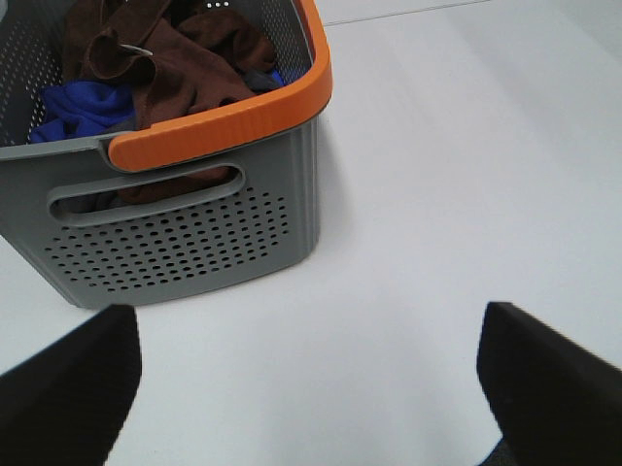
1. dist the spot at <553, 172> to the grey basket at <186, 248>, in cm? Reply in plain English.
They're about 37.3 cm apart.
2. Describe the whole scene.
A grey plastic basket with small holes in its sides and an orange section on its rim stands at the upper left, holding brown and blue cloth. The white surface around it is mostly empty. Two dark, blurry gripper fingers reach in from the bottom left and bottom right.
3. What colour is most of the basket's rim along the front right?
That part of the rim is orange.
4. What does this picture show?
It shows a plastic basket of crumpled cloth on a plain white surface, with the dark tips of a gripper at the bottom edge.
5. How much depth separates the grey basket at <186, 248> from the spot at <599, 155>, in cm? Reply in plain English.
14.5 cm farther.
